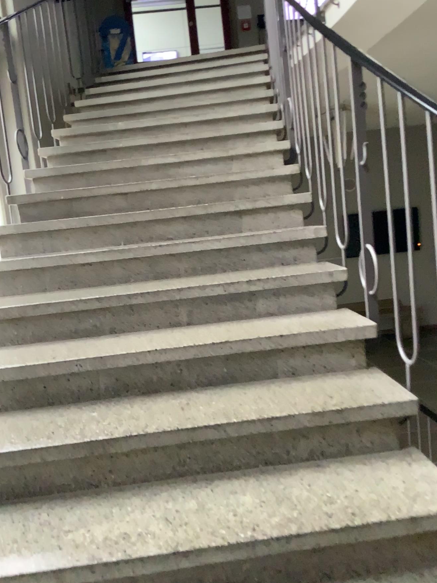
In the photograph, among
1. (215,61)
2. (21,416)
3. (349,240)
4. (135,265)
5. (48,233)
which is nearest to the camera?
(21,416)

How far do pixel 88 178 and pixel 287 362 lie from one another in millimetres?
1838

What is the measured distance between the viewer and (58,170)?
3.13 m

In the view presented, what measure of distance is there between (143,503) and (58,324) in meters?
0.89

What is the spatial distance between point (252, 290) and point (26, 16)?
2607 mm

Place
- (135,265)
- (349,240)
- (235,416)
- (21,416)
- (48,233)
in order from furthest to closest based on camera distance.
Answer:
(48,233) → (135,265) → (349,240) → (21,416) → (235,416)

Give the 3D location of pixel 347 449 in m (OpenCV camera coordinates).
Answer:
(0.37, 0.46, 1.53)

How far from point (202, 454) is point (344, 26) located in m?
3.61

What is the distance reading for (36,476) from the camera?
1.47 m

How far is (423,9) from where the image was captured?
3.52 meters

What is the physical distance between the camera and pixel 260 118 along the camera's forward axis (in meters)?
3.59

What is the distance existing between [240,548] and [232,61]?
4.46 meters

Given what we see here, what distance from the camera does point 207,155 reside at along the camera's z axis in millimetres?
3204

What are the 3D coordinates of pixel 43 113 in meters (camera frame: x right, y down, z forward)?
(-1.19, -1.21, 3.55)

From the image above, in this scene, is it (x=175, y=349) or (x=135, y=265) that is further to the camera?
(x=135, y=265)

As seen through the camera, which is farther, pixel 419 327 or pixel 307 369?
pixel 307 369

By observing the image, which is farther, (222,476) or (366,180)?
(366,180)

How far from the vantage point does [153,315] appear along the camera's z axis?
6.76 ft

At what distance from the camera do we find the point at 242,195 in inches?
110

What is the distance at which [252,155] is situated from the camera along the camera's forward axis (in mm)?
3099

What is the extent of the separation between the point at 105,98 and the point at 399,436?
12.5 ft

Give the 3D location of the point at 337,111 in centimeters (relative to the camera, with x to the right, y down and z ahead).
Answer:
(47, -71, 205)

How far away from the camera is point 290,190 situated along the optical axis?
9.20ft
